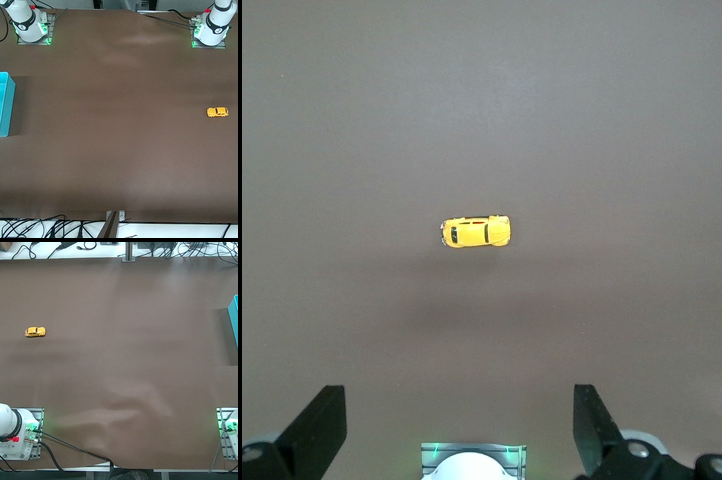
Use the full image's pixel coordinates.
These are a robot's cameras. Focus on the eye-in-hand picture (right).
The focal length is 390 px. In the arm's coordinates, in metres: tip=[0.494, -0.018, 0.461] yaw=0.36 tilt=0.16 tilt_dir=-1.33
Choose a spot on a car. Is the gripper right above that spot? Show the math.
Car: pixel (476, 233)
Going straight down, the gripper lands at: (483, 210)
Gap right in the image ≈ -0.010 m
Gap up in the image ≈ -0.029 m
Image right, in the arm's axes = (cos(yaw), sin(yaw)) = (cos(0.36), sin(0.36)) = (0.936, 0.352)
Image up, in the arm's axes = (-sin(yaw), cos(yaw)) = (-0.352, 0.936)
Move = gap right × image right + gap up × image up = -0.010 × (0.936, 0.352) + (-0.029) × (-0.352, 0.936) = (0.001, -0.031) m
New position = tip + move = (0.494, -0.018) + (0.001, -0.031) = (0.495, -0.049) m
Length of the move = √(0.001² + (-0.031)²) = 0.031 m
Lined up (within 0.02 m)? 0.031 ≥ 0.02, so no
